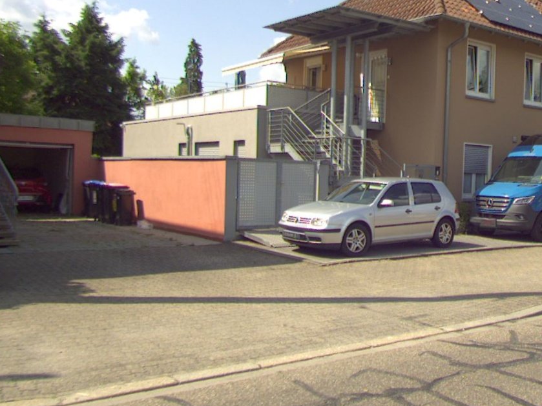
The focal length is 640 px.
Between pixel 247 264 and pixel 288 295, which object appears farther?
pixel 247 264

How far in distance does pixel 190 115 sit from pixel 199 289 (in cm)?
1384

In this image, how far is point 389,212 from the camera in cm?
1219

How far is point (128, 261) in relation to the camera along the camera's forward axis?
36.3ft

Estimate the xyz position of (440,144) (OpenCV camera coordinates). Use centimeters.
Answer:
(461, -152, 1704)

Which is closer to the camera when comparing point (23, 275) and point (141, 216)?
point (23, 275)

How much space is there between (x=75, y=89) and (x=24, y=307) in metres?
48.5

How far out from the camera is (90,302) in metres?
7.78

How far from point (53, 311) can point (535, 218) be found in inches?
448

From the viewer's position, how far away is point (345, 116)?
19477 millimetres

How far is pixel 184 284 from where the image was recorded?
9.02 meters

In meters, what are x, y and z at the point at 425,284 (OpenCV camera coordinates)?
(2.25, 1.16, 9.16)

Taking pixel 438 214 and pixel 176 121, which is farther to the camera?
pixel 176 121

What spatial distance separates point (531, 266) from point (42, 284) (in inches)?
303

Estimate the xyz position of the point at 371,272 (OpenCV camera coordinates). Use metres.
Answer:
(1.63, 1.08, 10.32)

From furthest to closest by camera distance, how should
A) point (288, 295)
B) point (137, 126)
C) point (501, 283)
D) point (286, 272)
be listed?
point (137, 126), point (286, 272), point (501, 283), point (288, 295)

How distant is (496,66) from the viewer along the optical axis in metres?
18.1

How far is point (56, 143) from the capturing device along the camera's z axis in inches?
812

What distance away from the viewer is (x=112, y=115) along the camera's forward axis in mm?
54921

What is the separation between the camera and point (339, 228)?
37.9 ft

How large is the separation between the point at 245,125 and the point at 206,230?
4.88 metres

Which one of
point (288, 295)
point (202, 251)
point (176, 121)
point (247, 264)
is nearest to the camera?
point (288, 295)

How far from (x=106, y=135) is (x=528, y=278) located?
5102 cm
